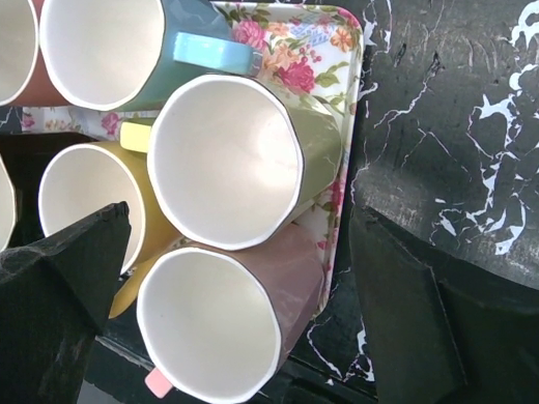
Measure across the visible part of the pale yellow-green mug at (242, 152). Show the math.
Physical size ≈ 7.9 cm
Endpoints: (196, 79), (288, 223)
Size in the image = √((288 − 196)² + (223 − 79)²) = 171 px
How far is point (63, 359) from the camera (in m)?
0.099
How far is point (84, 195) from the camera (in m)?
0.284
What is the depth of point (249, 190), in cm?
24.2
